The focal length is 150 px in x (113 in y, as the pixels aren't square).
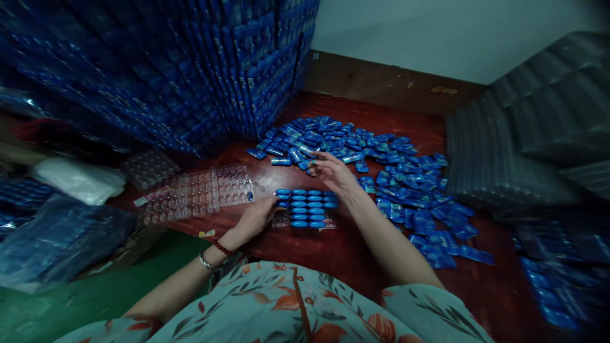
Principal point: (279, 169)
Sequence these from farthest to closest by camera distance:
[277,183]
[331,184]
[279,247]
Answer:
[277,183] > [279,247] > [331,184]

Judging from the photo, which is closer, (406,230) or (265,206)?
(265,206)

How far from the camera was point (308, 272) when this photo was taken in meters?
0.281

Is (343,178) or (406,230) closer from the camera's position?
(343,178)

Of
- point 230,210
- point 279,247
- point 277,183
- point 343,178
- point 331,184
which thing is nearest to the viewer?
point 343,178

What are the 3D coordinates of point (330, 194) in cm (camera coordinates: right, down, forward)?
(13.2, 8.4, 38.5)

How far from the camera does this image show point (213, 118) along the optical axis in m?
0.431

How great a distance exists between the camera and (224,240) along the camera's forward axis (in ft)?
1.006

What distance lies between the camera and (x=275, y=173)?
1.591 ft

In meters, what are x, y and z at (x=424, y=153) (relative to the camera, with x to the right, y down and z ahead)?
(0.534, -0.085, 0.555)

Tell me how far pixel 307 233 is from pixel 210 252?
0.232 metres

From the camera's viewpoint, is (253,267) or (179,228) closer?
(253,267)

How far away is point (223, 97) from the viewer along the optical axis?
15.31 inches

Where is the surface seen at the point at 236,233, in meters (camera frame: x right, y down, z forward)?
(-0.089, 0.172, 0.307)

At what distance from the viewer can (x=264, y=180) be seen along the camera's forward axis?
0.471 m

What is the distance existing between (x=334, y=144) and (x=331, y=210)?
0.893ft

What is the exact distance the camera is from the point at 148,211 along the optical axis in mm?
401

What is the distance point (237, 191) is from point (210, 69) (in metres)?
0.385

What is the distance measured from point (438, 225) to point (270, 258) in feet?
1.604

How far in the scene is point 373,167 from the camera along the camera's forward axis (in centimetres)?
51.1

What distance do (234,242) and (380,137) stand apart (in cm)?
63.7

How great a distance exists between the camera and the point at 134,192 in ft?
1.379

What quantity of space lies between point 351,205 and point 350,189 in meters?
0.046
